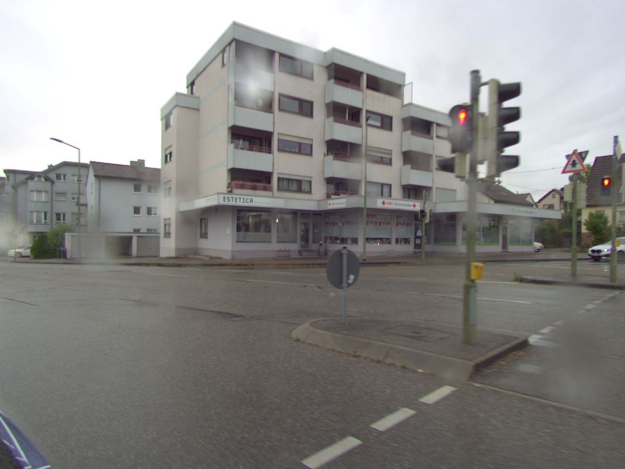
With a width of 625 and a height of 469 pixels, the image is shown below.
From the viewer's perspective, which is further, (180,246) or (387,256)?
(180,246)

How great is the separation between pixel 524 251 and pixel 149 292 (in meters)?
31.3

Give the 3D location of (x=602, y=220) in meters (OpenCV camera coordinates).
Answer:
(27.82, -1.29, 37.33)

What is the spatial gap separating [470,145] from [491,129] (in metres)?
0.36

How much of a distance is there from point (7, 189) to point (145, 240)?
35.2 m

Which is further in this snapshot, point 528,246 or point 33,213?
point 33,213

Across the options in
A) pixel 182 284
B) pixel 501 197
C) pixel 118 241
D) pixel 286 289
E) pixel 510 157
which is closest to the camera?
pixel 510 157

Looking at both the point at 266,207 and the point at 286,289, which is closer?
the point at 286,289

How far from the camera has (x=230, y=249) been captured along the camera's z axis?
2637cm

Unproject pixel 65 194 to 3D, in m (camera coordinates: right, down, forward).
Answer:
(-36.02, -5.71, 59.71)

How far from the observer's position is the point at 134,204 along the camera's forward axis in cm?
4837

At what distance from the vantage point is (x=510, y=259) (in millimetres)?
23969

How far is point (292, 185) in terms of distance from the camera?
96.1 ft

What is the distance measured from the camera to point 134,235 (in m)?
40.1

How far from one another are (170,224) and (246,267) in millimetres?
13540

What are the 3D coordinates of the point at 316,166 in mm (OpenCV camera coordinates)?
(355, -4983, 29993)

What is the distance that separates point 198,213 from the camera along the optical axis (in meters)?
32.1

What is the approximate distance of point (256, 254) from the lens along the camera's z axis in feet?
89.5

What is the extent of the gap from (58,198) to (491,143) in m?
67.2

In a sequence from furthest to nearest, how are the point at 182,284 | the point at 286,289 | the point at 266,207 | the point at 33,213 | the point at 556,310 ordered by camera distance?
the point at 33,213
the point at 266,207
the point at 182,284
the point at 286,289
the point at 556,310

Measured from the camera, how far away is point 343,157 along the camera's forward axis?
30.2 metres

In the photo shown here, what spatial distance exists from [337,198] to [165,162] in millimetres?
16939

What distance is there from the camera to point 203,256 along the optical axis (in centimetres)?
2967
